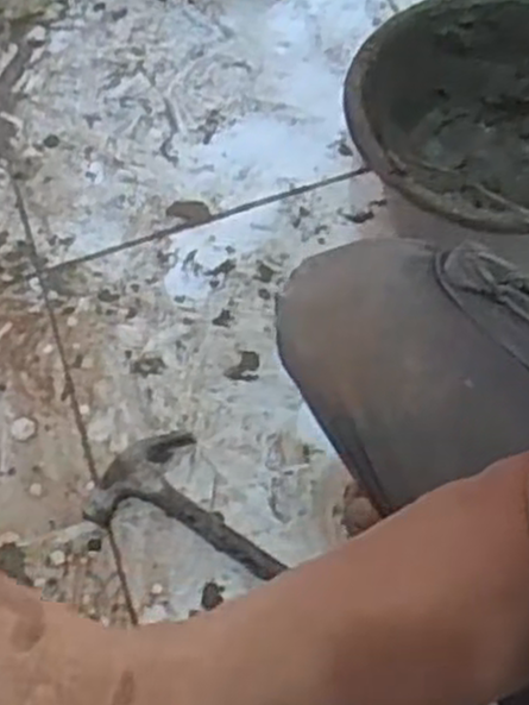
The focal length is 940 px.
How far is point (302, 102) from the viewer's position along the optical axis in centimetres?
109.5

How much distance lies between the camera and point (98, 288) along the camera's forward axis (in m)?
1.016

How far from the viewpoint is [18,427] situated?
945mm

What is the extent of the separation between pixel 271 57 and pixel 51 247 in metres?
0.353

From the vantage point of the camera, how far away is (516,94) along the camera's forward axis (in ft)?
3.041

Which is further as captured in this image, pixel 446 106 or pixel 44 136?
pixel 44 136

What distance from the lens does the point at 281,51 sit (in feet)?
3.734

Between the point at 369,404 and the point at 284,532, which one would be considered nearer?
the point at 369,404

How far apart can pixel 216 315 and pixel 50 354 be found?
0.174 m

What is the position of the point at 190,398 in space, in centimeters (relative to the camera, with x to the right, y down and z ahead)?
(-7.3, 4.6, 94.6)

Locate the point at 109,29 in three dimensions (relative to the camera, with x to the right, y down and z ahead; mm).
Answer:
(-193, -405, 1184)

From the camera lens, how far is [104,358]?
971 mm

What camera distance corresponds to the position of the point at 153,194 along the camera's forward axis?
1063 millimetres

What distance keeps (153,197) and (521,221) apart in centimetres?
44.9

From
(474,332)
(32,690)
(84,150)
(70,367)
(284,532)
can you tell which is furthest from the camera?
(84,150)

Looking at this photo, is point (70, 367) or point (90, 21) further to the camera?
point (90, 21)

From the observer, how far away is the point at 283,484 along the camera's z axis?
35.32 inches

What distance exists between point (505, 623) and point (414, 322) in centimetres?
16.7

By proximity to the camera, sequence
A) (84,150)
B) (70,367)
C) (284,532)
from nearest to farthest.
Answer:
1. (284,532)
2. (70,367)
3. (84,150)

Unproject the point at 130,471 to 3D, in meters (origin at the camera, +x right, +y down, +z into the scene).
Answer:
(-0.125, 0.111, 0.888)

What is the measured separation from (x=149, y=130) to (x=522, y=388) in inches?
28.67

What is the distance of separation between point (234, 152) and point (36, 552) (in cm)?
48.7

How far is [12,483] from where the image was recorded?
920 millimetres
